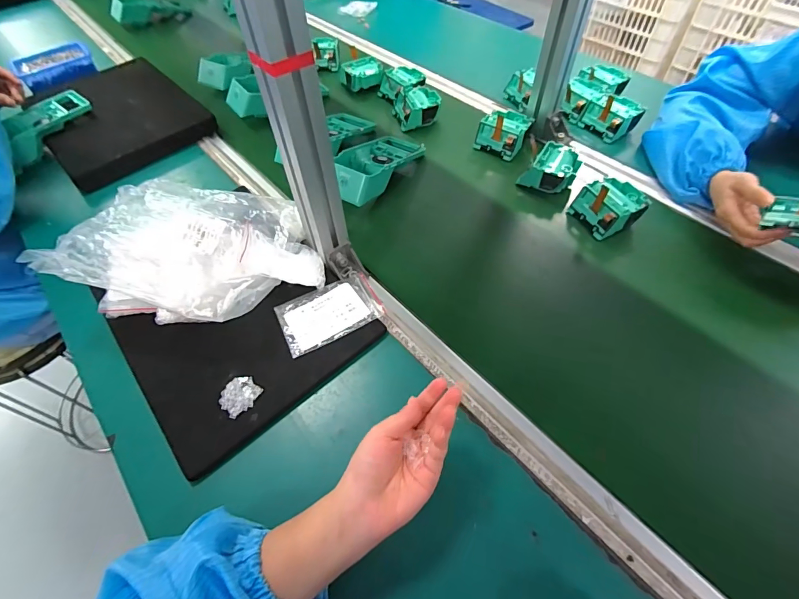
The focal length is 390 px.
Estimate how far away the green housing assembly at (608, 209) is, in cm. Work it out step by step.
Edges: (637, 189), (593, 237)
Physical span ≈ 9.3 cm
Span in pixels = √((637 - 593)² + (237 - 189)²) = 65 px
Depth = focal length × physical span / span in pixels = 390 × 9.3 / 65 = 55.8 cm
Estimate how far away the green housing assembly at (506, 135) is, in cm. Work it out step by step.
Edges: (521, 113), (502, 160)
Physical span ≈ 8.6 cm
Span in pixels = √((521 - 502)² + (160 - 113)²) = 51 px
Depth = focal length × physical span / span in pixels = 390 × 8.6 / 51 = 65.8 cm
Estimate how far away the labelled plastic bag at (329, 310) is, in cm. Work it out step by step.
Edges: (284, 339), (376, 295)
Physical span ≈ 12.3 cm
Span in pixels = √((376 - 284)² + (339 - 295)²) = 102 px
Depth = focal length × physical span / span in pixels = 390 × 12.3 / 102 = 47.0 cm
